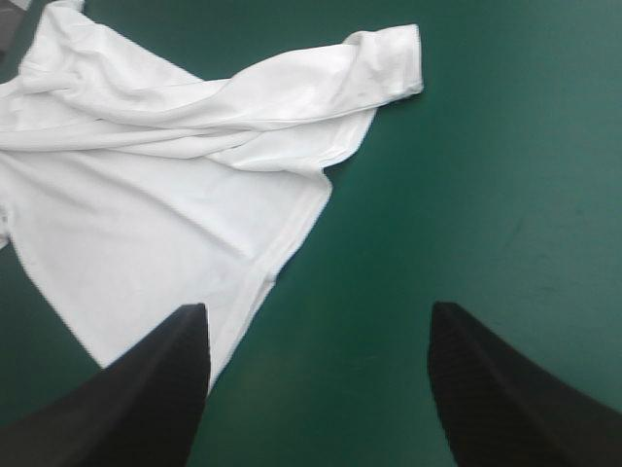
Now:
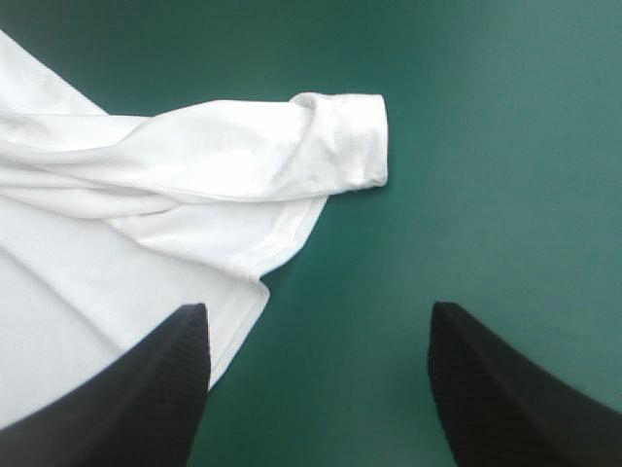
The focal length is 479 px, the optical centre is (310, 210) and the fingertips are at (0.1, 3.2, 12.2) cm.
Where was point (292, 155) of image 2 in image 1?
[344, 79]
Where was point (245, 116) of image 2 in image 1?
[308, 58]
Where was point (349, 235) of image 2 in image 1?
[394, 135]
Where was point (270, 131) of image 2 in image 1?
[328, 66]
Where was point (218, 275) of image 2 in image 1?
[293, 180]
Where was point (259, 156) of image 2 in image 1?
[320, 86]
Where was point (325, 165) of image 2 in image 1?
[370, 83]
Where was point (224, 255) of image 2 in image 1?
[297, 162]
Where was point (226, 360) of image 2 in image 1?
[300, 240]
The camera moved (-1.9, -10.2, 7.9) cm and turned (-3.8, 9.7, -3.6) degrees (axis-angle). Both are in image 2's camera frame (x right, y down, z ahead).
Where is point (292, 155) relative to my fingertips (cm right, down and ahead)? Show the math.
Same point in image 1: (344, 79)
Lens distortion: small
Corrected for the turn = (344, 79) rotated by (3.8, -9.7, 3.6) degrees = (272, 44)
Parallax in y = 44 − 155 = -111 px
Pixels from centre = 44 − 210 = -166 px
Depth = (focal length × move down − pixels from centre × move ahead) / parallax = (479 × (-10.2) − (-166) × 7.9) / (-111) = (-4885.8 − (-1311.4)) / (-111) = -3574.4 / (-111) = 32.2 cm
Right of the camera = (x − centre x) × depth / focal length = (292 − 310) × 32.2 / 479 = -1.2 cm
Down from the camera = (y − centre y) × depth / focal length = (155 − 210) × 32.2 / 479 = -3.7 cm
From the fingertips = (right, down, depth) − fingertips = (-1.2, -3.7, 32.2) − (0.1, 3.2, 12.2) = (-1.3, -6.9, 20.0) cm
Between the fingers? no
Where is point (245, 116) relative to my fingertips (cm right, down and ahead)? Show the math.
Same point in image 1: (308, 58)
Lens distortion: small
Corrected for the turn = (308, 58) rotated by (3.8, -9.7, 3.6) degrees = (236, 17)
Parallax in y = 17 − 116 = -99 px
Pixels from centre = 17 − 210 = -193 px
Depth = (focal length × move down − pixels from centre × move ahead) / parallax = (479 × (-10.2) − (-193) × 7.9) / (-99) = (-4885.8 − (-1524.7)) / (-99) = -3361.1 / (-99) = 34.0 cm
Right of the camera = (x − centre x) × depth / focal length = (245 − 310) × 34.0 / 479 = -4.6 cm
Down from the camera = (y − centre y) × depth / focal length = (116 − 210) × 34.0 / 479 = -6.7 cm
From the fingertips = (right, down, depth) − fingertips = (-4.6, -6.7, 34.0) − (0.1, 3.2, 12.2) = (-4.7, -9.9, 21.8) cm
Between the fingers? no
